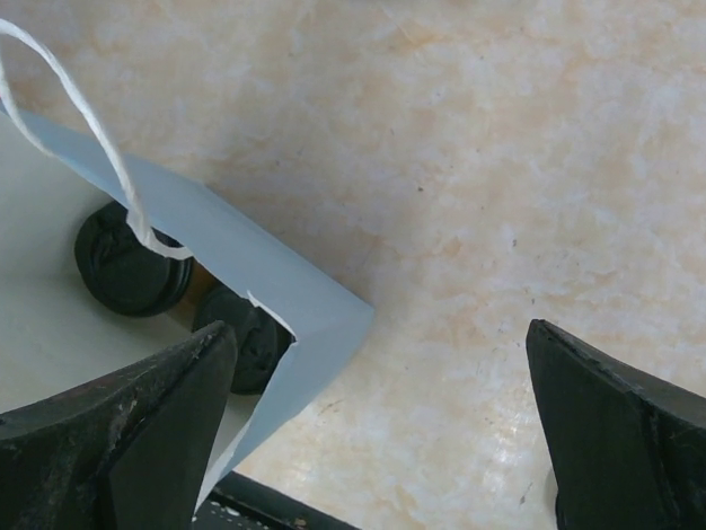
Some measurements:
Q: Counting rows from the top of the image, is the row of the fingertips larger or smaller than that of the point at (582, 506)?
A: The row number is smaller for the fingertips.
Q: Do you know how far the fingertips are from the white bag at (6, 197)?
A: Distance is 10.6 in.
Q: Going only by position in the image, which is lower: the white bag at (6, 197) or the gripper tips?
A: In the image, the gripper tips appear lower than the white bag at (6, 197).
